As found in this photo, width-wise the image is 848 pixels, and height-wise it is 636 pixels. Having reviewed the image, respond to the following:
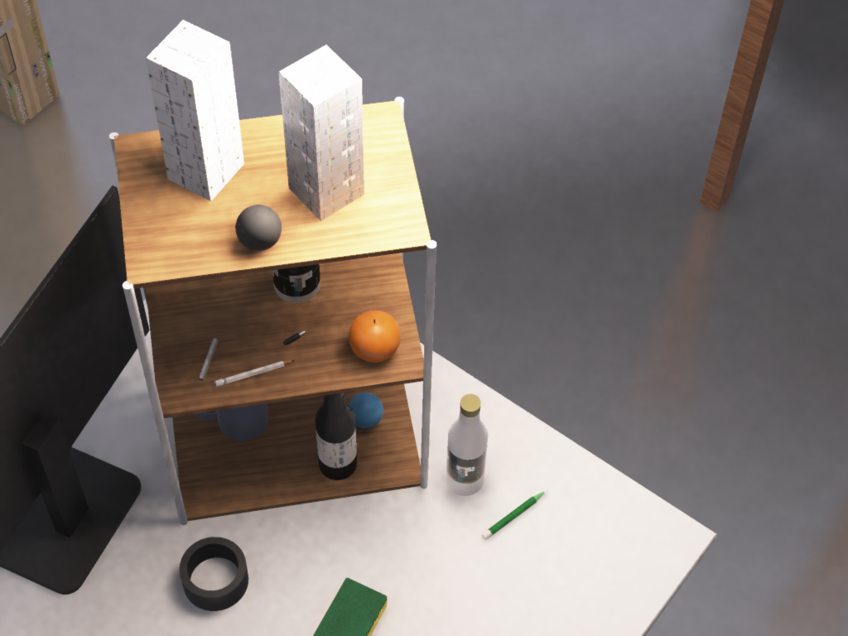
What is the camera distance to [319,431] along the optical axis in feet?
7.912

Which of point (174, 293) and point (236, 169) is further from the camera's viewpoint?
point (174, 293)

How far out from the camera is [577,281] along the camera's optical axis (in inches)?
147.72

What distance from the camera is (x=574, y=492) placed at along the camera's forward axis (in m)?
2.521

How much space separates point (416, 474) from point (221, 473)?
0.999ft

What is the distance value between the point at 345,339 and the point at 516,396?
1.329 meters

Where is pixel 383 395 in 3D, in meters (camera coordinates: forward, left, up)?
(2.603, 0.066, -0.125)

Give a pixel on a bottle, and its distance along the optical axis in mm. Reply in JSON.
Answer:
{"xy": [336, 437], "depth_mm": 2406}

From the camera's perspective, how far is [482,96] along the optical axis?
406.7 centimetres

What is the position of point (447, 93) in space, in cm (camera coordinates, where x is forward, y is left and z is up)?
(407.0, -5.9, 56.4)

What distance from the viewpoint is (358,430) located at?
101.03 inches

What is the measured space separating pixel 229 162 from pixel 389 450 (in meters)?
0.682

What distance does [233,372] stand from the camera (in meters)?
2.258

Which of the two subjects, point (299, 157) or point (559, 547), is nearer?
point (299, 157)

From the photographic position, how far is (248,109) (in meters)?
4.031

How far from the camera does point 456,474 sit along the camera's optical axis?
246.6 centimetres

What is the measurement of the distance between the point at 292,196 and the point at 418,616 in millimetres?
714

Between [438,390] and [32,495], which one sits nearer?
[32,495]
